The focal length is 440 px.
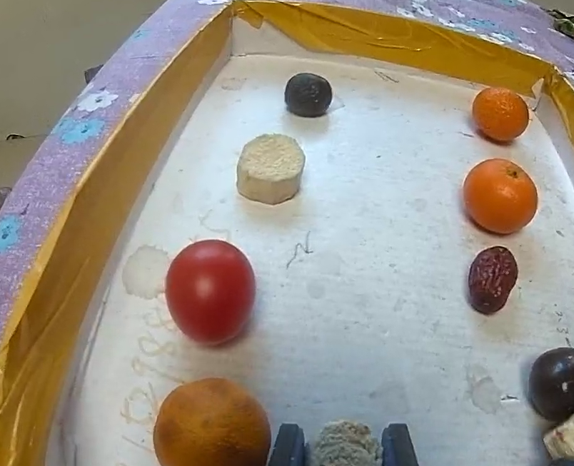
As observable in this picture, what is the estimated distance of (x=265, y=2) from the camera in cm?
26.5

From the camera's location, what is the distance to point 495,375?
138mm

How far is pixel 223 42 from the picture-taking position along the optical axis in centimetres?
26.5

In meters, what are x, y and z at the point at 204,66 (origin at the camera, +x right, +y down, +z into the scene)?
(-0.049, -0.099, 0.242)

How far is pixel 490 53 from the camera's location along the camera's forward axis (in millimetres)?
265

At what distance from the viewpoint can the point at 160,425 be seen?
0.100 metres

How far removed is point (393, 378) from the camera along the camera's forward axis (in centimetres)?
13.7

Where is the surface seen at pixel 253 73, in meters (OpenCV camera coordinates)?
(-0.024, -0.104, 0.271)

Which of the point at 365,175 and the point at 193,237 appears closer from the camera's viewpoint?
the point at 193,237

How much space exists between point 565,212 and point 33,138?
1.779 meters

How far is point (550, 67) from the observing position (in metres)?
0.256

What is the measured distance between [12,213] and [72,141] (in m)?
0.053

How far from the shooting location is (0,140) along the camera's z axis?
1495mm

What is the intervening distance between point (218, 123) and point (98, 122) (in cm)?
6.7

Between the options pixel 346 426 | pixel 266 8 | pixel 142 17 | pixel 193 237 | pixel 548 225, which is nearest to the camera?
pixel 346 426

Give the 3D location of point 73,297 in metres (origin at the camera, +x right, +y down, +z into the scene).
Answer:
(-0.070, 0.018, 0.131)

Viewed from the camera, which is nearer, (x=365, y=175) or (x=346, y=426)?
(x=346, y=426)

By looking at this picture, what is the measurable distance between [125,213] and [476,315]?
0.144m

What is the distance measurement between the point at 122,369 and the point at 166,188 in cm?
8.7

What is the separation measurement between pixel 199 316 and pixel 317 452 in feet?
0.172

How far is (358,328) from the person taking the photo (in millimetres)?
149

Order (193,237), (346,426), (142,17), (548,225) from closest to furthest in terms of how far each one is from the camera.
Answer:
1. (346,426)
2. (193,237)
3. (548,225)
4. (142,17)

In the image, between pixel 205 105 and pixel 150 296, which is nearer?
pixel 150 296
